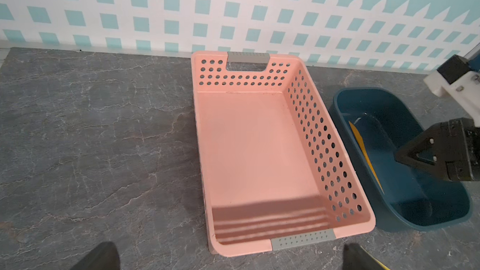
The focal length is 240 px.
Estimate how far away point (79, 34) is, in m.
0.486
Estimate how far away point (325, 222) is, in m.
0.367
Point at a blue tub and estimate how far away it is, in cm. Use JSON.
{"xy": [414, 202], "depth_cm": 41.8}
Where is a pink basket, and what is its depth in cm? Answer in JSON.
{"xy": [284, 196], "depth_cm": 37.8}
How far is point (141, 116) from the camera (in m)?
0.413
